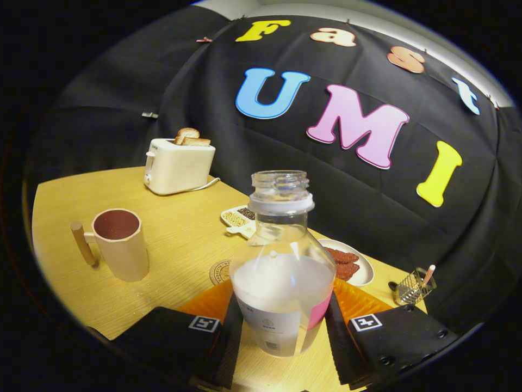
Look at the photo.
Q: Which of the two, the round coaster at (220, 272) or the wooden table at (173, 239), is further from the camera? Return JSON.
A: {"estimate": "wooden table"}
Q: Tell me the depth offset from the point at (225, 326) to the point at (187, 297). [m] Round it. Return JSON.
A: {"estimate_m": 0.14}
Q: Measure the round coaster at (220, 272) to the bottle at (282, 266), straight line. [m] Round it. Return JSON.
A: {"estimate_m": 0.25}
Q: Tell me the distance from the viewpoint to the bottle at (282, 266). [m] Round it. Return JSON.
A: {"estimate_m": 0.08}
Q: Estimate, in the real 3D scene, the distance from the toaster at (177, 165) to the wooden table at (173, 239). [m] Round it. Return JSON.
A: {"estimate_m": 0.26}
Q: How far into the scene is the toaster at (177, 165), counting from the camera? [m] Round it. Return JSON.
A: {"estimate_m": 0.48}
